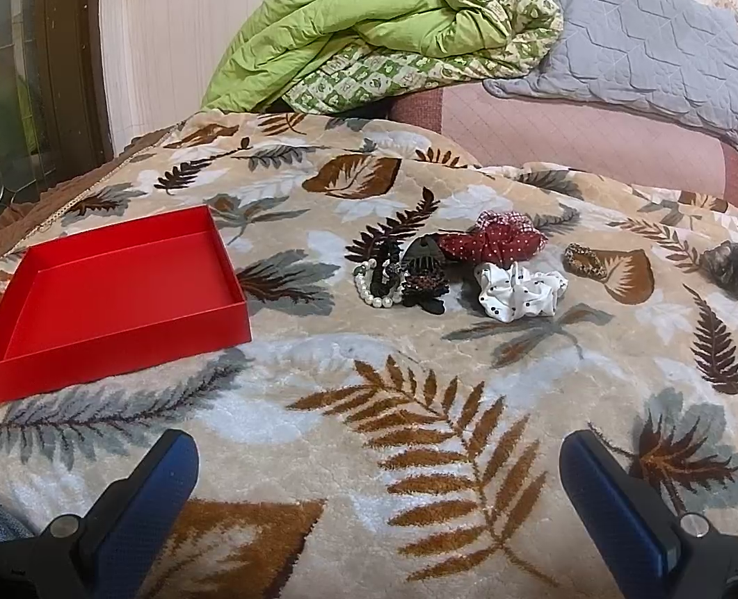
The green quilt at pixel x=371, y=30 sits 71.9 centimetres from the camera.
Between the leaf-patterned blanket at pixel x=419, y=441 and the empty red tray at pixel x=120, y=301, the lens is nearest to the leaf-patterned blanket.
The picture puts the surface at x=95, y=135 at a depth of 100.2 centimetres.
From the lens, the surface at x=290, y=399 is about 27.2 centimetres away.
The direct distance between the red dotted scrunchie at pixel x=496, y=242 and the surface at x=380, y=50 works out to 56.9 centimetres.
